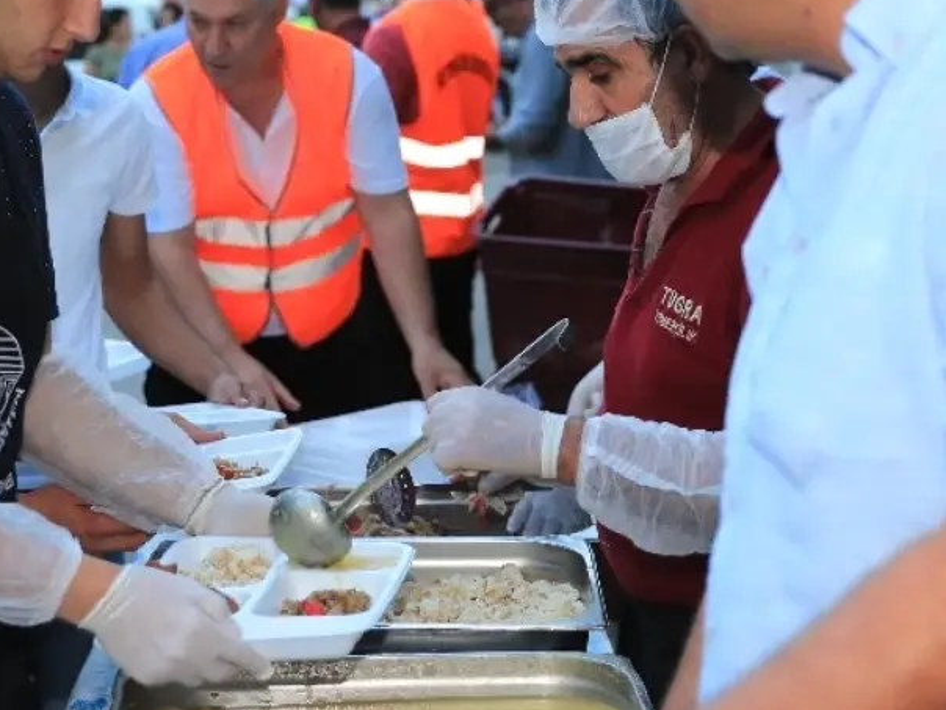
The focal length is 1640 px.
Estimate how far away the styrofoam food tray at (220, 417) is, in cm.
318.4
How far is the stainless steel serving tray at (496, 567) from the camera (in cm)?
232.0
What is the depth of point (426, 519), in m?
2.690
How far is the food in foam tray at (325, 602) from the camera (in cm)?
210.7
